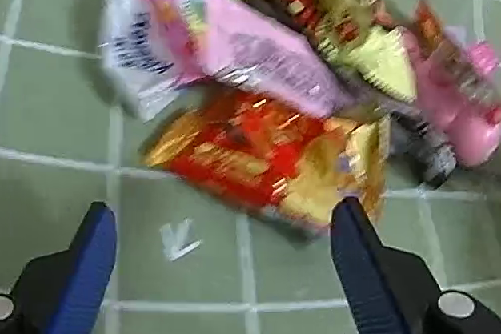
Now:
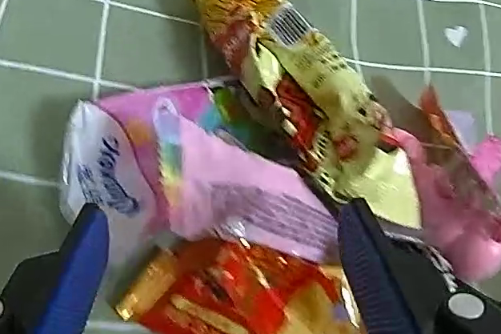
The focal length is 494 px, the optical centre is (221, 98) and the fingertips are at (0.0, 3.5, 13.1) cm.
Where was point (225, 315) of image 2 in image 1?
[245, 153]
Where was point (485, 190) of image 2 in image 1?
[477, 80]
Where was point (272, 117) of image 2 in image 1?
[279, 3]
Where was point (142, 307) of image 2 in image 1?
[168, 154]
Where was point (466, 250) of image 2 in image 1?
[461, 131]
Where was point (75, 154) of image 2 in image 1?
[112, 24]
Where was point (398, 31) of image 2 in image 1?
out of view
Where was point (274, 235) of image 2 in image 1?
[287, 88]
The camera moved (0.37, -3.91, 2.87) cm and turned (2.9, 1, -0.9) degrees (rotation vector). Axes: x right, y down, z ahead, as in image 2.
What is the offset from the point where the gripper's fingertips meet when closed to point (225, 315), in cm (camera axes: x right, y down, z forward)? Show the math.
Match in image 1: (245, 153)
Lens distortion: too large to triangulate
Depth ≈ 14.7 cm
Right of the camera ≈ 0.1 cm
Down from the camera ≈ 6.9 cm
Offset = (right, down, depth) − fingertips = (0.1, 6.9, 14.7) − (0.0, 3.5, 13.1) = (0.1, 3.4, 1.6) cm
If I closed now, would that point be between the fingertips? no
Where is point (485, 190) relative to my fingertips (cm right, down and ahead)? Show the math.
Match in image 1: (477, 80)
Lens distortion: too large to triangulate
Depth ≈ 19.9 cm
Right of the camera ≈ 12.0 cm
Down from the camera ≈ 4.2 cm
Offset = (right, down, depth) − fingertips = (12.0, 4.2, 19.9) − (0.0, 3.5, 13.1) = (12.0, 0.7, 6.8) cm
If I closed now, would that point be between the fingertips? no
